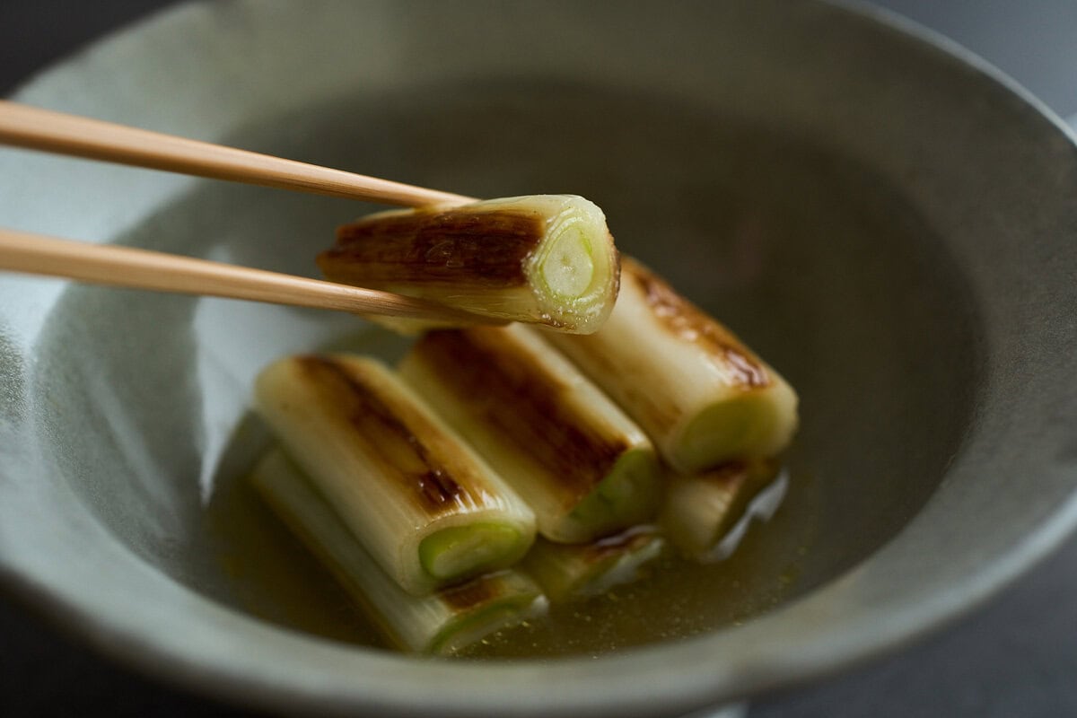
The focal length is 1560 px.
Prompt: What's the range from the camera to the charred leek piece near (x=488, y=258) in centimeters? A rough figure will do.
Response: 20

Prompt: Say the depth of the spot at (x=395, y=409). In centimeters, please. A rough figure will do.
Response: 23

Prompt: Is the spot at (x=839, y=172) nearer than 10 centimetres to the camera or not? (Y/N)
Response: N

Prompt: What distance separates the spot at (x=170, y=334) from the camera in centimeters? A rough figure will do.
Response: 24

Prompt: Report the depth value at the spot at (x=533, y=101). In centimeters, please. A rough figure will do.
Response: 27

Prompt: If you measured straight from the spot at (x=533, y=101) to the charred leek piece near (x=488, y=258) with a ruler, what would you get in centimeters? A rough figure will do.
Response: 8

